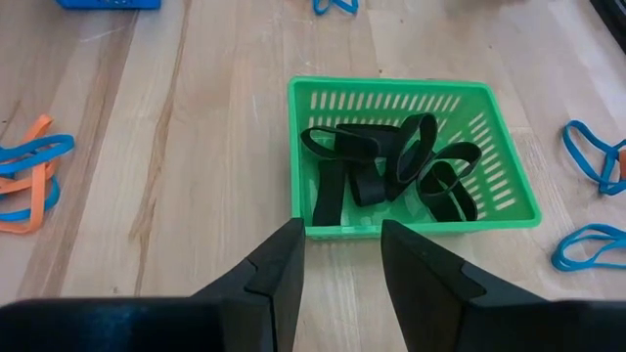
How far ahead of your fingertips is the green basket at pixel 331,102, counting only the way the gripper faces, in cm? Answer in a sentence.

The forward distance from the fingertips along the tool axis to the green basket at pixel 331,102 is 14.5 cm.

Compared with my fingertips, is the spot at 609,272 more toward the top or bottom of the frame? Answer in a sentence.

The spot at 609,272 is nearer the bottom of the frame than the fingertips.

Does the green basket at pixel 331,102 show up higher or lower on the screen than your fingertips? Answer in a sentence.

The green basket at pixel 331,102 is higher in the image.

